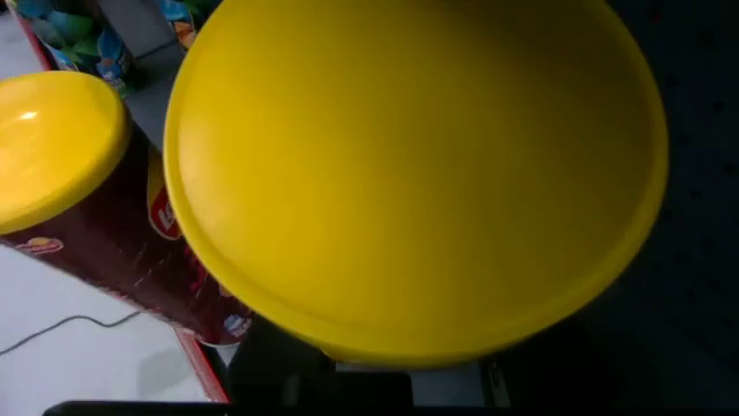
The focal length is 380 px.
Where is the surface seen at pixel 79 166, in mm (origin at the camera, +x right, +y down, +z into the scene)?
(-83, -12, 108)

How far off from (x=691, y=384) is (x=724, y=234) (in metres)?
0.120

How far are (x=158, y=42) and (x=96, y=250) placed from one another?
474mm

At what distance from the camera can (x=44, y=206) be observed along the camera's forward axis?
4.05 inches

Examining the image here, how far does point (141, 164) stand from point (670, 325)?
14.53 inches

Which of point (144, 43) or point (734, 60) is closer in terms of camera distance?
point (734, 60)

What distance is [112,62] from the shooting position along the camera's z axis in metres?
0.406

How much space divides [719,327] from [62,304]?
1.853 feet

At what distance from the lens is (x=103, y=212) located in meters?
0.116

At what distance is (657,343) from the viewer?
0.935ft

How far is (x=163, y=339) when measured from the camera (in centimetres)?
31.9

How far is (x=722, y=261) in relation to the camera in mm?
240

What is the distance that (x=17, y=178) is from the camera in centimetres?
10.7

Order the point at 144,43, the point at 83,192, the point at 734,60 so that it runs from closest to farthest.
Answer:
1. the point at 83,192
2. the point at 734,60
3. the point at 144,43

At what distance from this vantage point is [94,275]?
133mm

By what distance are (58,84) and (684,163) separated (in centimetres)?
31.3

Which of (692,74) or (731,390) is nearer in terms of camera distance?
(692,74)

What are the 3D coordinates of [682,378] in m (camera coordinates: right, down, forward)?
(0.231, 0.124, 0.273)

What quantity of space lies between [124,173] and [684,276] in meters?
0.344

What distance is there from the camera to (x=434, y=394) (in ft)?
0.880

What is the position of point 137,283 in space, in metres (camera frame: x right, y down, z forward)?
(-0.090, 0.029, 0.148)

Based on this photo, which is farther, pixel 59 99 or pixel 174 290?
pixel 174 290

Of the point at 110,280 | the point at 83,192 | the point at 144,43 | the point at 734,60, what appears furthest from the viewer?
the point at 144,43
